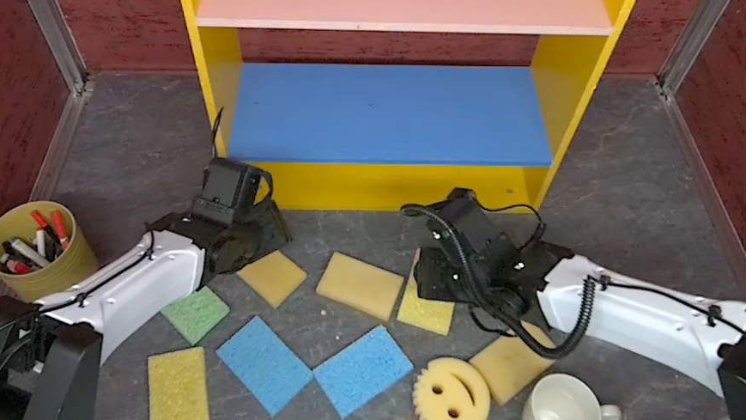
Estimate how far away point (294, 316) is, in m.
0.921
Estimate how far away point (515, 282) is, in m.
0.626
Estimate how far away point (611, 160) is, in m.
1.120
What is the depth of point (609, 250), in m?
1.000
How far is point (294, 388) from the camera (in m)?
0.839
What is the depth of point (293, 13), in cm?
73.6
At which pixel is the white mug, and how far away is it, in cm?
(562, 414), 82.8 cm
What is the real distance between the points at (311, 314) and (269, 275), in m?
0.087
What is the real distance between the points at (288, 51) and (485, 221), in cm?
65.9
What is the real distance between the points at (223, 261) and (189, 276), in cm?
5.8
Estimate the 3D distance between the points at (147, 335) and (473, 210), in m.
0.523
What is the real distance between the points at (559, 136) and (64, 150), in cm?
86.8
